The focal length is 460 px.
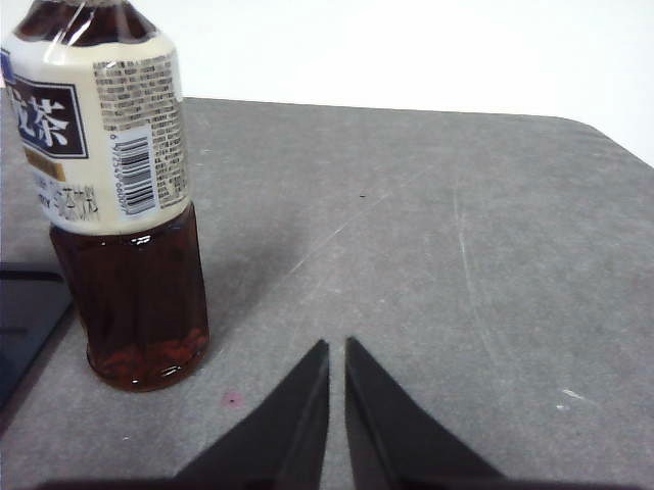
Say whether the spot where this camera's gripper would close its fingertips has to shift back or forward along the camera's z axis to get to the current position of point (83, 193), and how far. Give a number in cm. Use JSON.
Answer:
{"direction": "forward", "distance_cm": 5.8}

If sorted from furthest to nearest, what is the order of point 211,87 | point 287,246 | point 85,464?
point 211,87
point 287,246
point 85,464

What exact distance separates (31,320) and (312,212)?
22.8 cm

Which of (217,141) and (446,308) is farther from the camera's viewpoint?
(217,141)

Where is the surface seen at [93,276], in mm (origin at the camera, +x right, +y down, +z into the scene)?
(-107, 14, 204)

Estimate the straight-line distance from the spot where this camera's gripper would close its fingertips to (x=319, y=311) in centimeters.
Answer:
18.9

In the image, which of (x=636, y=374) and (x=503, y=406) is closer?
(x=503, y=406)

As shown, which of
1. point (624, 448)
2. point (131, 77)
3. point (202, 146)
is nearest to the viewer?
point (131, 77)

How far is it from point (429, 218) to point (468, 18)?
356 mm

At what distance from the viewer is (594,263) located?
384 millimetres

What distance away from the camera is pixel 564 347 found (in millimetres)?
299

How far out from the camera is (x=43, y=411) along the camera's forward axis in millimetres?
232

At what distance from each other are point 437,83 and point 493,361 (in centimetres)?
49.8

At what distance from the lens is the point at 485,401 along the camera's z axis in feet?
0.848

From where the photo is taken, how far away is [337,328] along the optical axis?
299 mm

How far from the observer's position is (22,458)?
0.211 m

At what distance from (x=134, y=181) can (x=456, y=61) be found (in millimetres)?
583

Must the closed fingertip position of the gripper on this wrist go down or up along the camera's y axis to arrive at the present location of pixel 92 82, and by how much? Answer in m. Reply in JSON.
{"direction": "up", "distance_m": 0.086}

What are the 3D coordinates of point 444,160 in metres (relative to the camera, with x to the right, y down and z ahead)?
(0.129, -0.098, 0.546)

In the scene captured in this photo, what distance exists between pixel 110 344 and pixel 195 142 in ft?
1.161

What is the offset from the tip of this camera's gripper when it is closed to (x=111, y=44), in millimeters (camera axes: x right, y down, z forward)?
(-79, -100, 39)

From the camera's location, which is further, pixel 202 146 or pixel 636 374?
pixel 202 146

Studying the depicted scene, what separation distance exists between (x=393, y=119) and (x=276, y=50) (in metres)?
0.191

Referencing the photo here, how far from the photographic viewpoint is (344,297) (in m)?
0.325

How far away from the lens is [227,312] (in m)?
0.303

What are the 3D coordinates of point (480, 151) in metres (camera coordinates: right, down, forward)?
(0.184, -0.116, 0.582)

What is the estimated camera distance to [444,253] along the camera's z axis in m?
0.381
